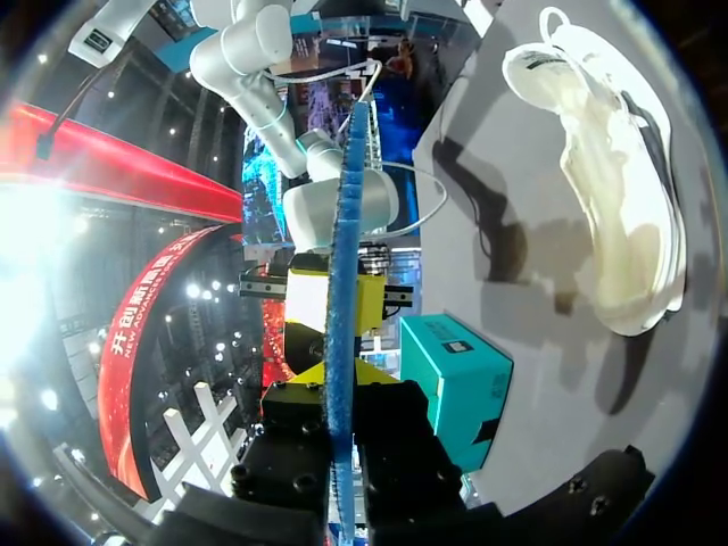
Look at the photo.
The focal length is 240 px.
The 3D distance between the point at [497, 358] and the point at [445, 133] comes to 57.9 cm.
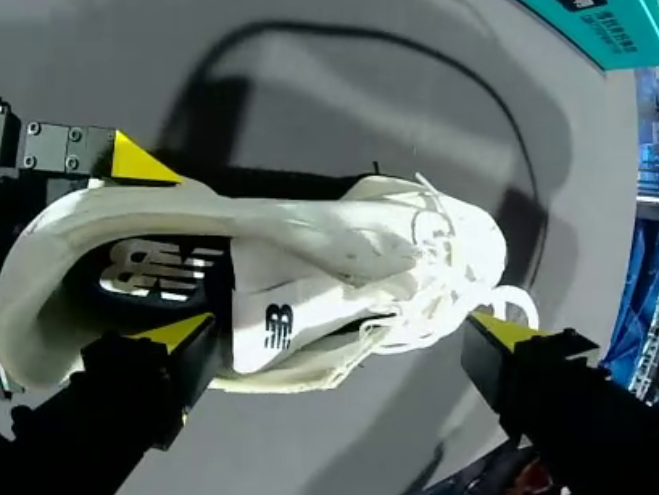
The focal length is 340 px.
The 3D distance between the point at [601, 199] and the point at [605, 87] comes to 19.3 cm.
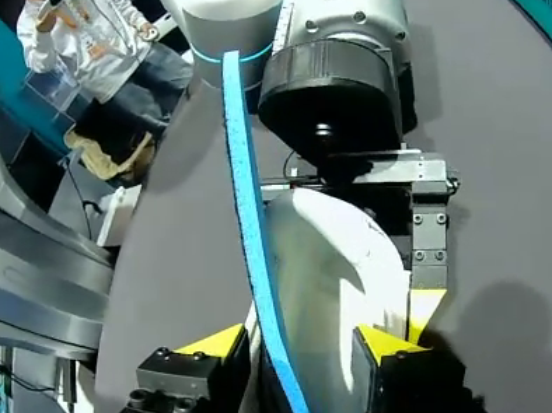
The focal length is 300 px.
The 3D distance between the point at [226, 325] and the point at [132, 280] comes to 17.7 cm.
